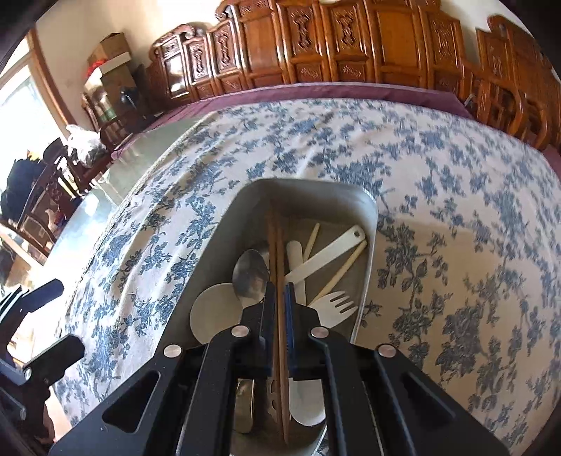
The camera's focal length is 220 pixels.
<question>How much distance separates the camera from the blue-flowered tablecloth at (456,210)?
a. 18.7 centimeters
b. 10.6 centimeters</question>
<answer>a.</answer>
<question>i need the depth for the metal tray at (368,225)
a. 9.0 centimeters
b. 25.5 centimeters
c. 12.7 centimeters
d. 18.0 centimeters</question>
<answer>d.</answer>
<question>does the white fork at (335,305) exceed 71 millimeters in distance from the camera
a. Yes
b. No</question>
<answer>a.</answer>
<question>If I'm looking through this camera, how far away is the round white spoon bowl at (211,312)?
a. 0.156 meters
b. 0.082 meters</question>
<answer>a.</answer>
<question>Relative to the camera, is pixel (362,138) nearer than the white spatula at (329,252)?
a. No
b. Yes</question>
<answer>a.</answer>
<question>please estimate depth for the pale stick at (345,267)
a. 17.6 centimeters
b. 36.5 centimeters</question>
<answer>a.</answer>
